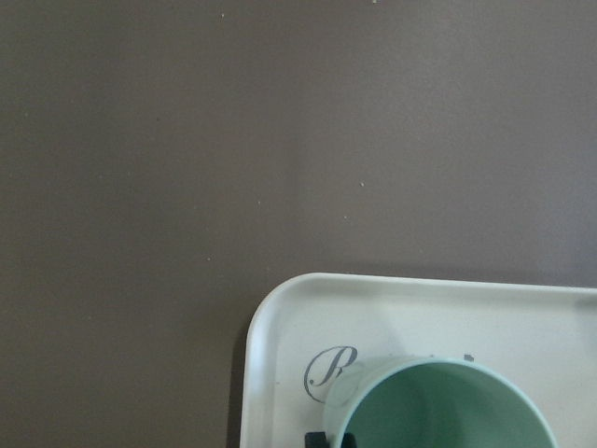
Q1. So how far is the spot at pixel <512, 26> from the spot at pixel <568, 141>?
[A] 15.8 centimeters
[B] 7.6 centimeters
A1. [B] 7.6 centimeters

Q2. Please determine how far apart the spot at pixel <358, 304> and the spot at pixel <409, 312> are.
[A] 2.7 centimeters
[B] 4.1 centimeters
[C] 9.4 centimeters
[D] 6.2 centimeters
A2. [A] 2.7 centimeters

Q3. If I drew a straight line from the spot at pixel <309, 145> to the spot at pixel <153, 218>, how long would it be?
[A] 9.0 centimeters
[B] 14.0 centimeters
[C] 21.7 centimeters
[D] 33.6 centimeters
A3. [A] 9.0 centimeters

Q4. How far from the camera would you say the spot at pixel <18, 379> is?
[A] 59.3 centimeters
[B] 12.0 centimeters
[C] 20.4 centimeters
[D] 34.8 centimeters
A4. [C] 20.4 centimeters

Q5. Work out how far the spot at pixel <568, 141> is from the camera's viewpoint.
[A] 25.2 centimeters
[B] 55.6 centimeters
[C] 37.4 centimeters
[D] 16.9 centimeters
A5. [A] 25.2 centimeters

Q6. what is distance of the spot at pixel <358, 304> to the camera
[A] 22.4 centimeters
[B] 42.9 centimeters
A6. [A] 22.4 centimeters

